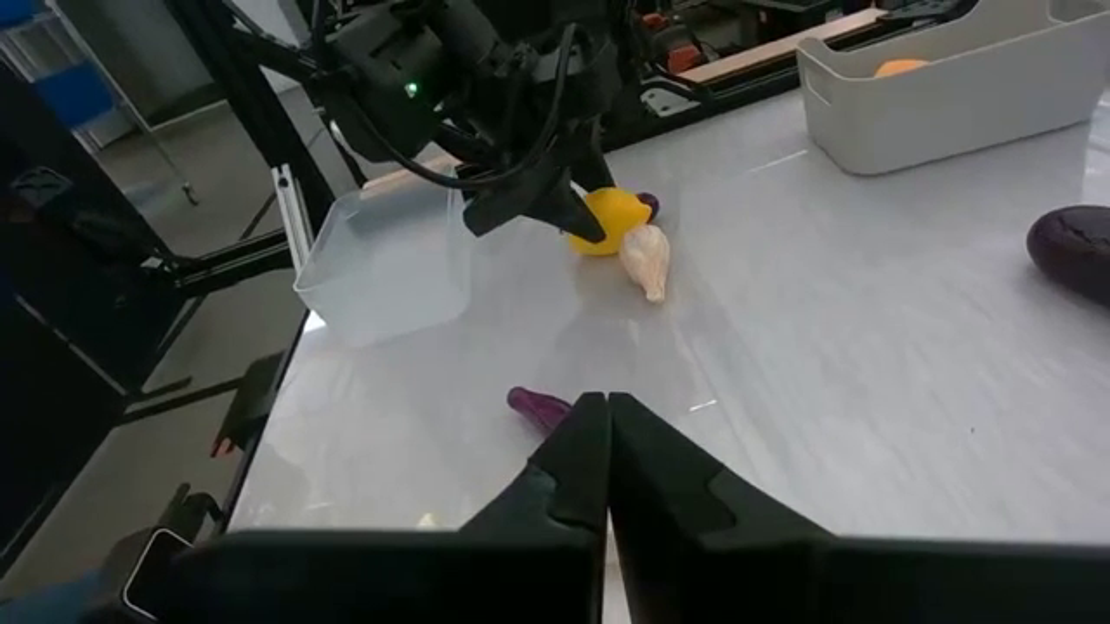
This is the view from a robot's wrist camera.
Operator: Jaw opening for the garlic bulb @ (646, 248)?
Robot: 0.032 metres.
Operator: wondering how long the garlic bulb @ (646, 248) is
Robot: 0.046 metres.
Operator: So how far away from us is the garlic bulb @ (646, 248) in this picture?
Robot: 0.398 metres.
